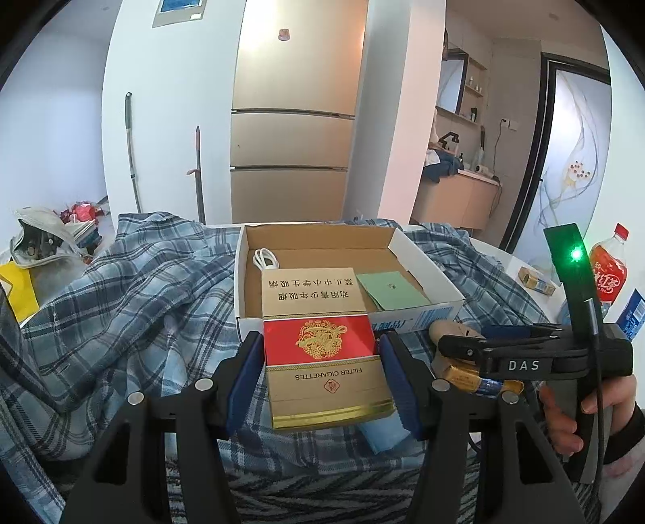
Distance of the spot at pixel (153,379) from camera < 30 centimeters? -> yes
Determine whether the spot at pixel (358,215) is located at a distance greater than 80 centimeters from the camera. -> yes
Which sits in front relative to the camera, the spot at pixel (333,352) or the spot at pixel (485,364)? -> the spot at pixel (333,352)
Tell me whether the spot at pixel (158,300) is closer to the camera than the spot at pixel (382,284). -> yes
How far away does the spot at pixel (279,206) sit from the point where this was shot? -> 108.2 centimeters
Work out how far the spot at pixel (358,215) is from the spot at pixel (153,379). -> 153.8 centimeters
